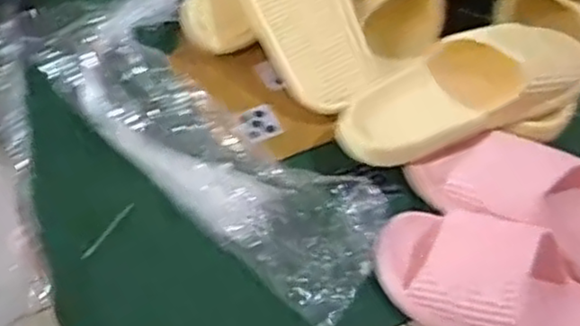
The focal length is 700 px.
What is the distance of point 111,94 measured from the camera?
69.2cm

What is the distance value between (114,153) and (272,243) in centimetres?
18.1

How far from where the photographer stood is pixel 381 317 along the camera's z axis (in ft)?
1.936

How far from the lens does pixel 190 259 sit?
60.8cm

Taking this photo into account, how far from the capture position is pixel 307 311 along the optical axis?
590mm

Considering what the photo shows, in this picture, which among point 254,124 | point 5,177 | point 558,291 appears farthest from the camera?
point 254,124

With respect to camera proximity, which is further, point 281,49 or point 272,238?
point 281,49

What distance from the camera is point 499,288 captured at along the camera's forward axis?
566 mm

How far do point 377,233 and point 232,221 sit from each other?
127 millimetres

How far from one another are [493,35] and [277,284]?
0.306 meters

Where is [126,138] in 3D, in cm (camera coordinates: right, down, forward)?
(-15.9, -2.4, 67.2)

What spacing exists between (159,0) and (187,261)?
33.7cm

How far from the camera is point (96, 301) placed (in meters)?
0.578

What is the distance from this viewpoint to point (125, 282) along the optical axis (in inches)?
23.27

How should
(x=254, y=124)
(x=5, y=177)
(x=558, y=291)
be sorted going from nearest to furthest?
(x=558, y=291)
(x=5, y=177)
(x=254, y=124)

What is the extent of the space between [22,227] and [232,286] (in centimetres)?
19.8

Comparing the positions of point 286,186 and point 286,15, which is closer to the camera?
point 286,186

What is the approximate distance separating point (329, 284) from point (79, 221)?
230 millimetres

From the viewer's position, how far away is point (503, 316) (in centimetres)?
55.7

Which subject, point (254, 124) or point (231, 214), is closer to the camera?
point (231, 214)

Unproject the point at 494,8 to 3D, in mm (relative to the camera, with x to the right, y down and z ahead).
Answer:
(211, -160, 785)

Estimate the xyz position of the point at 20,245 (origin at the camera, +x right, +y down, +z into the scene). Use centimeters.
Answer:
(-24.0, 7.3, 59.9)

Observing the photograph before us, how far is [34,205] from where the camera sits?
2.050 ft
